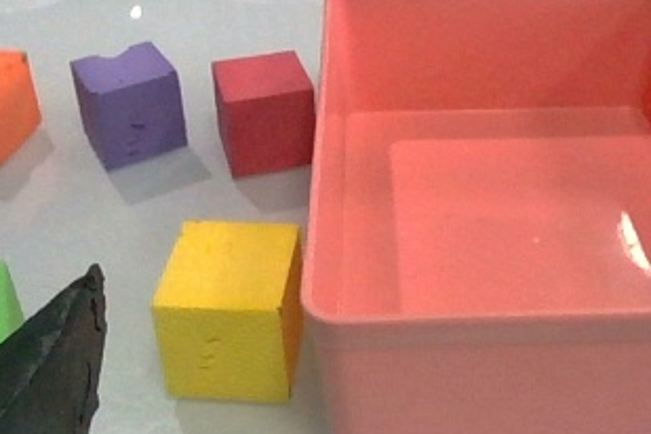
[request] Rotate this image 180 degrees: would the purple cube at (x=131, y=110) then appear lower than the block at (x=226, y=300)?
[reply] yes
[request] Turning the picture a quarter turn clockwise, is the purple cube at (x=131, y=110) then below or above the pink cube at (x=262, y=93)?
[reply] above
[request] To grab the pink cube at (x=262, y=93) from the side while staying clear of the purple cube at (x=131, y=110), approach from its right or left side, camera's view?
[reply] right
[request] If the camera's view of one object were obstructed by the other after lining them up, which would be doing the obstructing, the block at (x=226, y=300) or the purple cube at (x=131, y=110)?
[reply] the block
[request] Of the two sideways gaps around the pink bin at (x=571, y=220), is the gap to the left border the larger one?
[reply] yes
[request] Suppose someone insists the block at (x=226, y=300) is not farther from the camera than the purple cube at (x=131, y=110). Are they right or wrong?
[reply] right
